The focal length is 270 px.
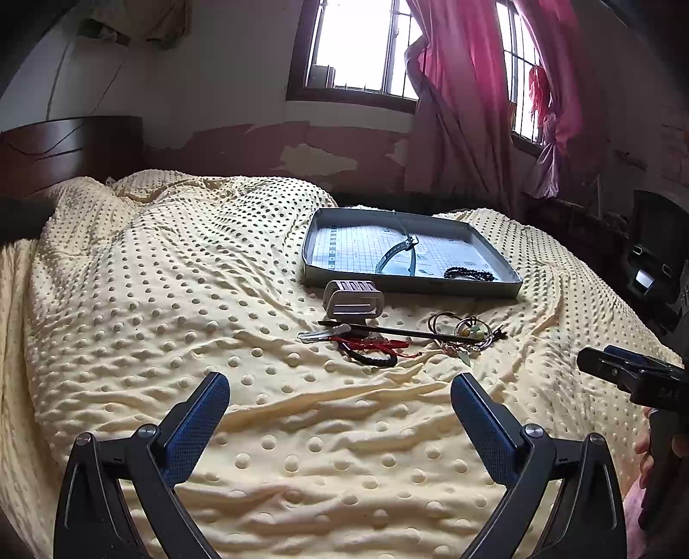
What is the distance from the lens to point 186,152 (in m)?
1.105

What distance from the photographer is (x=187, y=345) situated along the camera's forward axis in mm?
193

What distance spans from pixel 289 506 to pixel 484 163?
143.3 cm

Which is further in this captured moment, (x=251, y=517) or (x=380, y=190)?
(x=380, y=190)

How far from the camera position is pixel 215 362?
187mm

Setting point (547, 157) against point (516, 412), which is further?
point (547, 157)

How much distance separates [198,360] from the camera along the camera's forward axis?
18.4cm

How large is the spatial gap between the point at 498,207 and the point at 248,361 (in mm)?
1399

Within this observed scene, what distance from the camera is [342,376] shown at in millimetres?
207

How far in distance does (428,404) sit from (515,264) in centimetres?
42.7

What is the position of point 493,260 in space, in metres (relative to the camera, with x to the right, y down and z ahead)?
(0.296, -0.076, 0.450)

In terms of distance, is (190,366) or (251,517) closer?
(251,517)

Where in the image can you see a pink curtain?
(465, 86)

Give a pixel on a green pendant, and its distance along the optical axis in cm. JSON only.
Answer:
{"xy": [463, 333], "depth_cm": 29.1}

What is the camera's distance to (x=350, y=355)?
227mm

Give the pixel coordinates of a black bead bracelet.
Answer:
[470, 273]

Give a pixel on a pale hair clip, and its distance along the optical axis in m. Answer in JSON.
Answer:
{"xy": [353, 299], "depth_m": 0.275}

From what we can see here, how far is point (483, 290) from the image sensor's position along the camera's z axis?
355 mm

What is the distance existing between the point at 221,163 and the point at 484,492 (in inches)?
59.73

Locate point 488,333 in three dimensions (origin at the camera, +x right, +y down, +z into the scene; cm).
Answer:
(17.7, 4.1, 28.2)

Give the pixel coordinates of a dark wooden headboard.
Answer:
(69, 151)

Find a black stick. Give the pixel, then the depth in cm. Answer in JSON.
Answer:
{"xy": [405, 332], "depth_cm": 26.9}

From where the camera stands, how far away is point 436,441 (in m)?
0.153
